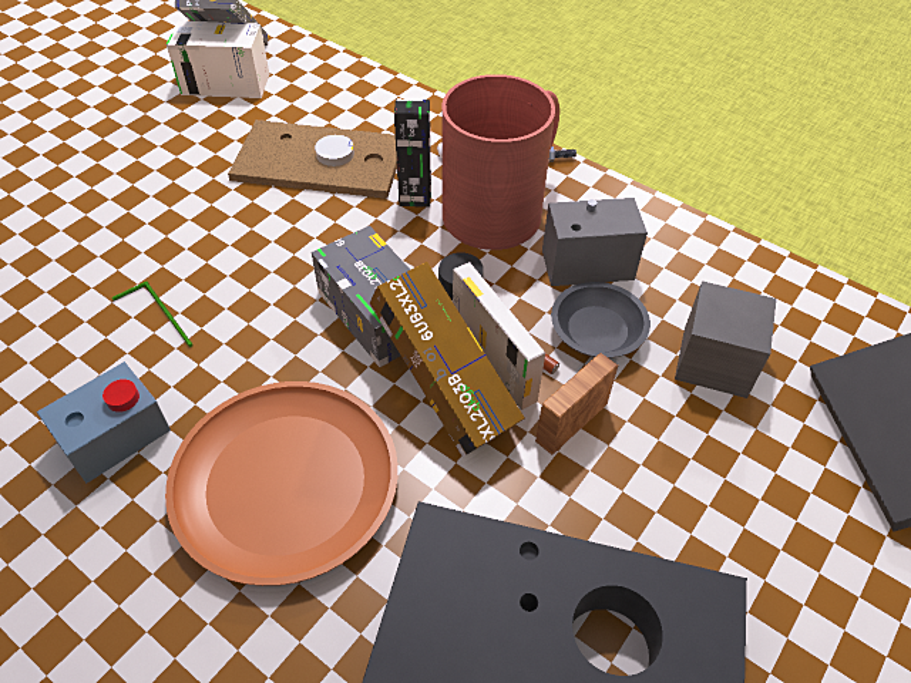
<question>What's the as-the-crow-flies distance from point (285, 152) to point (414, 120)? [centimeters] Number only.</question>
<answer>16</answer>
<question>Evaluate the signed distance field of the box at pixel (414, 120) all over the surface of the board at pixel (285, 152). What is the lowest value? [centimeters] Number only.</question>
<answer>1</answer>
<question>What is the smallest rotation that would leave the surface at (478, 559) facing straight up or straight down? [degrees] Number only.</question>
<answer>0</answer>
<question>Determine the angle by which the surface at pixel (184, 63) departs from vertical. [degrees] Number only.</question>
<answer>0</answer>
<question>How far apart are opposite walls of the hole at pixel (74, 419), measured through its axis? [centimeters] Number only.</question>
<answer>1</answer>
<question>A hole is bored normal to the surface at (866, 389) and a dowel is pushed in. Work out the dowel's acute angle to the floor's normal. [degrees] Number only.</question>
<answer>22</answer>
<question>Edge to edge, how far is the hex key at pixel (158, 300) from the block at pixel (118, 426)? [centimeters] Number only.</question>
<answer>5</answer>
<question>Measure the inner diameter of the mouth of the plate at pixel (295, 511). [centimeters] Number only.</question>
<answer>14</answer>
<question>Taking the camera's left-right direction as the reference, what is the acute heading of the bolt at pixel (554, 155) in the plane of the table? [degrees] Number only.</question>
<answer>7</answer>
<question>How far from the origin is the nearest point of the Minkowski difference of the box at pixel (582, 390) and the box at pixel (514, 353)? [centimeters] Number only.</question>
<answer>2</answer>
